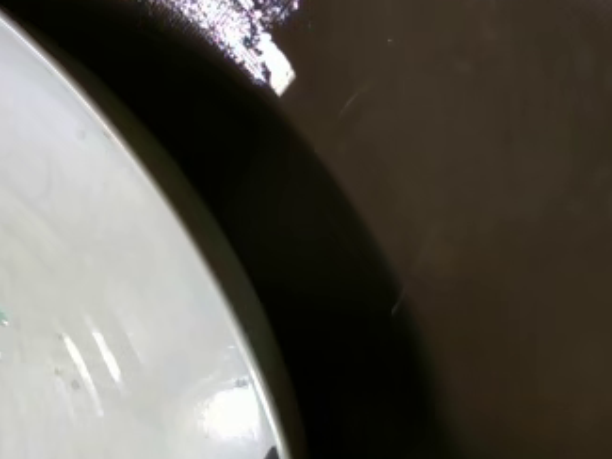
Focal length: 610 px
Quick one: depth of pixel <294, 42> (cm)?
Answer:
Looks like 8.4 centimetres.
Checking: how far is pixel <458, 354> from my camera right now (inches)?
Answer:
About 3.4 inches from the camera.
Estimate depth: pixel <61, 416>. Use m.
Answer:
Somewhere near 0.121 metres.
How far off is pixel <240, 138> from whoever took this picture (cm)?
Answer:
Its depth is about 9.1 centimetres.
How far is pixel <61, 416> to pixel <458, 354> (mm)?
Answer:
Around 81 millimetres, point to point.
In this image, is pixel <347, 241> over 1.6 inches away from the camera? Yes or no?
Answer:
yes
